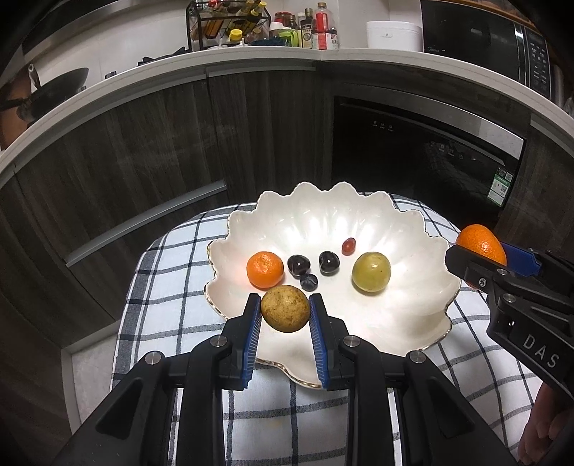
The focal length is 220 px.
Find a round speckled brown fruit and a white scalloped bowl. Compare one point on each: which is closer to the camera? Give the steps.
Round speckled brown fruit: pixel (286, 311), depth ≈ 10.7 cm
White scalloped bowl: pixel (307, 222), depth ≈ 33.2 cm
Depths: 10.7 < 33.2
Closer to the camera: round speckled brown fruit
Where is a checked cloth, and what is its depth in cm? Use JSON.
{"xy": [278, 421], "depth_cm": 15.8}
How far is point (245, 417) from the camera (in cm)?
16.0
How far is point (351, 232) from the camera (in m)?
0.325
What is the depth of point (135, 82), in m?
0.312
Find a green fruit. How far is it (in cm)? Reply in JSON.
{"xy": [371, 269], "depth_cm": 23.5}
